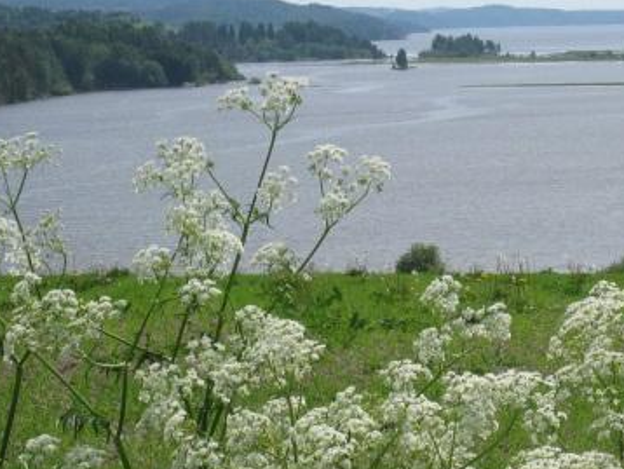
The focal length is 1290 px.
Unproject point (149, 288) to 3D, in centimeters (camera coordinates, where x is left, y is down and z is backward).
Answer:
(240, 80, -1929)

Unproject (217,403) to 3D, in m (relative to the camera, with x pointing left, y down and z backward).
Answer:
(0.51, 0.91, -6.94)

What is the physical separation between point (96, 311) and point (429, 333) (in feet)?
5.53

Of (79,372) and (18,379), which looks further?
(79,372)

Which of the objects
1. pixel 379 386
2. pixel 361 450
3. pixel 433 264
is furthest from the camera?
pixel 433 264

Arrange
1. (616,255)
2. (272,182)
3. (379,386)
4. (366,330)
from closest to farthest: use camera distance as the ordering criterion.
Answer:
(272,182) → (379,386) → (366,330) → (616,255)

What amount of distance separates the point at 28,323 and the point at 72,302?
234 millimetres

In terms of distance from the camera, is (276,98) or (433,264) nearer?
(276,98)

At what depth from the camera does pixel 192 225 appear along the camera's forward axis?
22.8 ft

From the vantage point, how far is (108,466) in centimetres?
1175

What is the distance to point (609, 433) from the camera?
262 inches

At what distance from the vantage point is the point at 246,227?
720cm

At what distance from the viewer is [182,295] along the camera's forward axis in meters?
6.52

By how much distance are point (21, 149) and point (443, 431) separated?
10.7 feet

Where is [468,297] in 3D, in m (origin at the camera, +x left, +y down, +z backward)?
(-2.12, 0.85, -17.45)

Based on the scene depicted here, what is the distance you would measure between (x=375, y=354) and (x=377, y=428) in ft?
29.8

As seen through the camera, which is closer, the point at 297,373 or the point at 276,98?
the point at 297,373

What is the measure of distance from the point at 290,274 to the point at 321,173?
0.68 metres

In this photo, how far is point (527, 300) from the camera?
17745mm

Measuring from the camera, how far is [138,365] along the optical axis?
7.87 metres

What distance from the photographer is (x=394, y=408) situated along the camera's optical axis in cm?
594

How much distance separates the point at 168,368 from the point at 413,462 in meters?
1.29

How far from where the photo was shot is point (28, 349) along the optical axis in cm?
657
